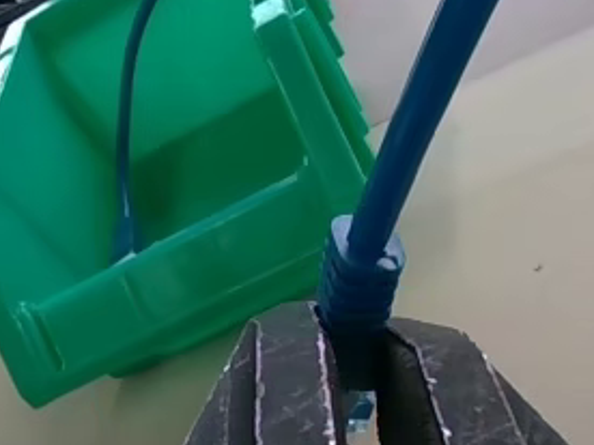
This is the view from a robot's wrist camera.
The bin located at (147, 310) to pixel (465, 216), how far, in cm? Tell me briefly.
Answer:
About 9.8 cm, straight-line.
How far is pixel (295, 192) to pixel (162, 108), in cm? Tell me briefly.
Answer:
Straight line: 13.6 cm.
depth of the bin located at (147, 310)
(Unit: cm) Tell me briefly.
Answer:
Estimated at 24.0 cm.
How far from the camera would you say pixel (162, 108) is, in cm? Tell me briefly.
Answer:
That's 34.8 cm.
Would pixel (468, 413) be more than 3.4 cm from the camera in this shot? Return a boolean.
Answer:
true
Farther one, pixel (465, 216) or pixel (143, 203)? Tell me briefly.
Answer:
Pixel (143, 203) is more distant.
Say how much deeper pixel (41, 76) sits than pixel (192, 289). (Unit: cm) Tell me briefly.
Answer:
Approximately 8.4 cm.
